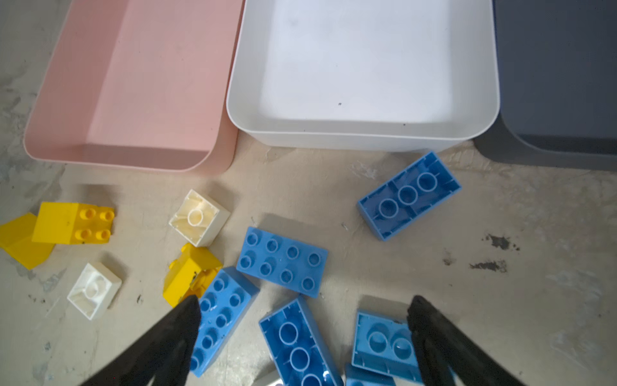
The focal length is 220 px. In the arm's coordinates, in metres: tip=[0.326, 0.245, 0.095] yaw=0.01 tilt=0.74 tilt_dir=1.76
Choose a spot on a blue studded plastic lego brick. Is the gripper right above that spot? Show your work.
Blue studded plastic lego brick: pixel (425, 184)
Spot straight below the gripper: (317, 290)
Gap right in the image ~ 0.080 m
Gap up in the image ~ 0.068 m
Image right, in the arm's axes = (cos(yaw), sin(yaw)) = (cos(0.01), sin(0.01)) = (1.000, 0.010)
Image up, in the arm's axes = (-sin(yaw), cos(yaw)) = (-0.010, 1.000)
Move = gap right * image right + gap up * image up = 0.080 * (1.000, 0.010) + 0.068 * (-0.010, 1.000) = (0.079, 0.069) m
New position = tip + move = (0.326, 0.245) + (0.079, 0.069) = (0.405, 0.314) m
Length of the move = sqrt(0.079**2 + 0.069**2) = 0.105 m
Lined up (within 0.02 m)? 0.105 >= 0.02, so no
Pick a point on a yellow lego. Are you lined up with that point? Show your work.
Yellow lego: pixel (69, 223)
Spot straight below the gripper: (317, 290)
Gap right in the image ~ -0.201 m
Gap up in the image ~ 0.048 m
Image right, in the arm's axes = (cos(yaw), sin(yaw)) = (cos(0.01), sin(0.01)) = (1.000, 0.010)
Image up, in the arm's axes = (-sin(yaw), cos(yaw)) = (-0.010, 1.000)
Move = gap right * image right + gap up * image up = -0.201 * (1.000, 0.010) + 0.048 * (-0.010, 1.000) = (-0.201, 0.046) m
New position = tip + move = (0.326, 0.245) + (-0.201, 0.046) = (0.125, 0.291) m
Length of the move = sqrt((-0.201)**2 + 0.046**2) = 0.206 m
Lined up (within 0.02 m)? 0.206 >= 0.02, so no
